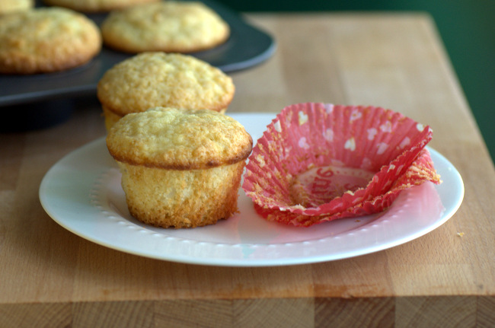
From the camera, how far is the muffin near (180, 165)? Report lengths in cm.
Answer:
about 42.5 centimetres
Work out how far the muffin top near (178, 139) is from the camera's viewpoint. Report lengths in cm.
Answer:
about 42.9 centimetres
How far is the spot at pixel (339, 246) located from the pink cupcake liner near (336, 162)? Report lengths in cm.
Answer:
about 9.8 centimetres
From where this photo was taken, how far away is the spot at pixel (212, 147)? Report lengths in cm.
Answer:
about 43.1 centimetres
